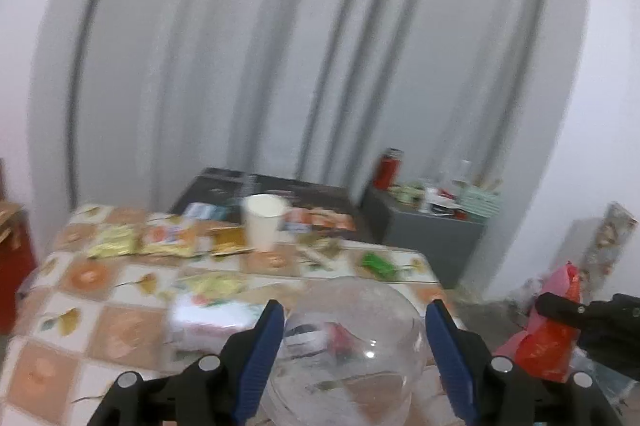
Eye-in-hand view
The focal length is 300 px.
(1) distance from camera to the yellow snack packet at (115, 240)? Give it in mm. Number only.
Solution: 366
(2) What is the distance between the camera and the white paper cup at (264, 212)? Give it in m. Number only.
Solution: 0.478
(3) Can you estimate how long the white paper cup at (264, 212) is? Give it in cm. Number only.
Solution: 9.6
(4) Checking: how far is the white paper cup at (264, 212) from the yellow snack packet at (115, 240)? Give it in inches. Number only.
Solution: 10.5
